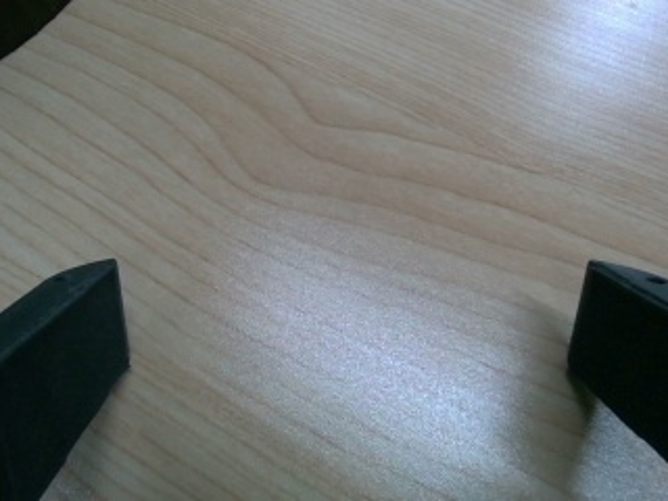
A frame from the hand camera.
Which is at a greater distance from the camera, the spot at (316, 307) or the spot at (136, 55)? the spot at (136, 55)
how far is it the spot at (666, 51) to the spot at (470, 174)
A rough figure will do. ~8 cm
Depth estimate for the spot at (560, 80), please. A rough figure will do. ~14 cm
